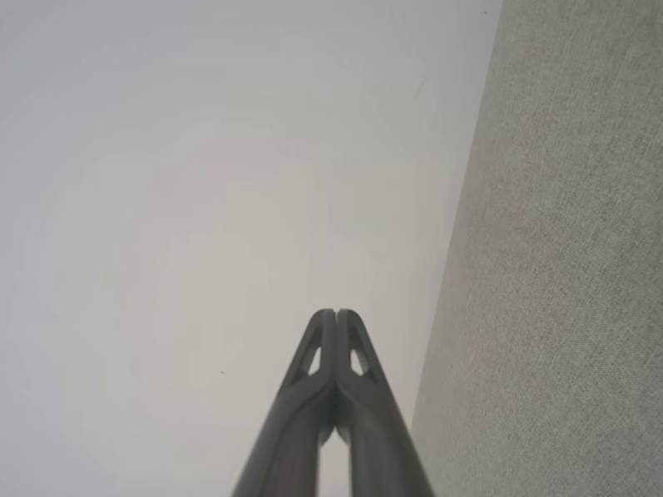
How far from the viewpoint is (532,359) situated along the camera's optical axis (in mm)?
228

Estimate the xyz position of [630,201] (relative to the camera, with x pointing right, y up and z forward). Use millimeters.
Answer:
(117, 18, 159)

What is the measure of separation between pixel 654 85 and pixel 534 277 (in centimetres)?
11.0

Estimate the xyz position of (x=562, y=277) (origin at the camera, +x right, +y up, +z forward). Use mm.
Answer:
(114, -14, 201)

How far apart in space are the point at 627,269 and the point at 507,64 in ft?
0.60

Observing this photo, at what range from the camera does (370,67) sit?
0.47m

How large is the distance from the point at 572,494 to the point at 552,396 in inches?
1.77

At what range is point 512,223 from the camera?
0.836 ft

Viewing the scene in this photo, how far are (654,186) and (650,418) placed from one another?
0.280 ft

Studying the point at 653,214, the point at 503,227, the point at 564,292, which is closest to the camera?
the point at 653,214

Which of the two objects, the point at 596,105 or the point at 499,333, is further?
the point at 499,333

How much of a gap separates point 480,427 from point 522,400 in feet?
0.25

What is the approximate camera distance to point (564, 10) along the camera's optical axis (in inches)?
8.18

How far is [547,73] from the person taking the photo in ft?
0.73

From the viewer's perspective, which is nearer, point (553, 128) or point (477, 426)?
point (553, 128)

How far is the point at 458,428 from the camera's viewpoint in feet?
1.13

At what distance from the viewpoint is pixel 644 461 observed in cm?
15.1

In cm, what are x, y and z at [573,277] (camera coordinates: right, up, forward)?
(11.4, -1.4, 19.3)

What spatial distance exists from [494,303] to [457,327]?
0.283ft

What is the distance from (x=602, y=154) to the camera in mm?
175

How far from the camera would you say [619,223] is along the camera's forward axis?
16.5cm

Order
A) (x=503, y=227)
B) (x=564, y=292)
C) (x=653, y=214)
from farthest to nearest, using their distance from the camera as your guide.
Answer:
(x=503, y=227), (x=564, y=292), (x=653, y=214)
